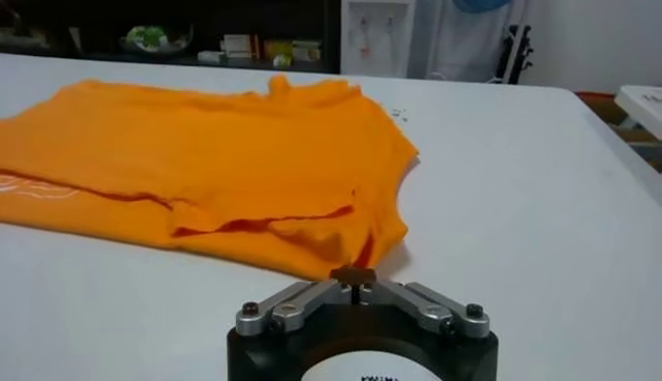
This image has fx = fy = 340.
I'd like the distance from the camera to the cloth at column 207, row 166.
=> Roughly 373 mm.
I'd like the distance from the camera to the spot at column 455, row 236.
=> Roughly 293 mm.
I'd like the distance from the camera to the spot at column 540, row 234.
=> Roughly 295 mm.
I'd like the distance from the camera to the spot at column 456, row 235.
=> Roughly 294 mm.
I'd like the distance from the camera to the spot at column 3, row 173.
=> Roughly 358 mm.
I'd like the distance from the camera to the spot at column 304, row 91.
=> Roughly 513 mm.
